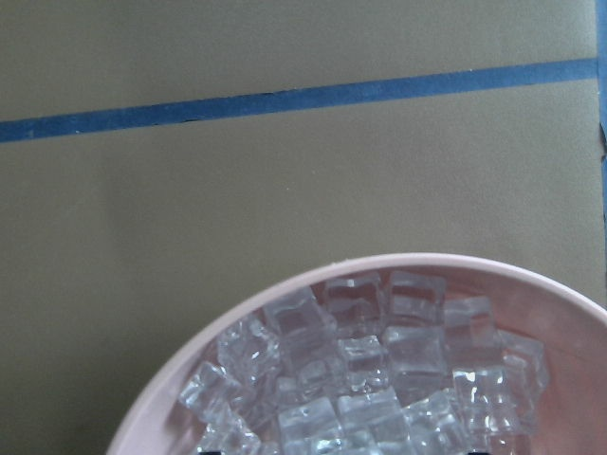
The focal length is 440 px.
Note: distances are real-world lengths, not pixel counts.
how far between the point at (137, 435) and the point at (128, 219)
113 mm.

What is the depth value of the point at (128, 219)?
220 mm.

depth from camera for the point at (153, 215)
221 mm.

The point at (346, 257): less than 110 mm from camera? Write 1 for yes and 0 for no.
0

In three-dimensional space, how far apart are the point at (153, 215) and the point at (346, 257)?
100 mm.

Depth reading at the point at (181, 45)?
213 mm.

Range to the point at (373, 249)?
227 mm.

